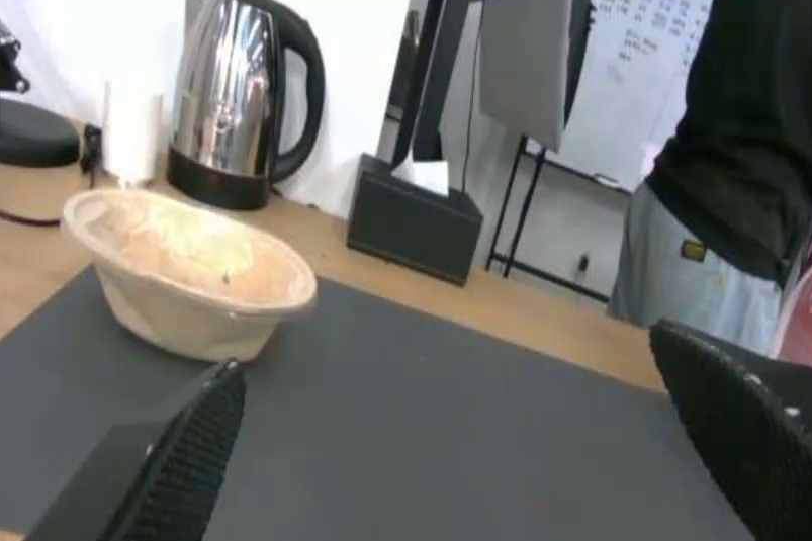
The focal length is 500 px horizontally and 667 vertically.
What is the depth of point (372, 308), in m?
0.610
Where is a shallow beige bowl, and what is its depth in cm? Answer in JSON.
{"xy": [212, 273], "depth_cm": 46.8}
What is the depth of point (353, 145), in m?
0.829
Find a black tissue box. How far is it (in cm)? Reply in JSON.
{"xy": [415, 228], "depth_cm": 75.8}
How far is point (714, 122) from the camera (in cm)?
107.8
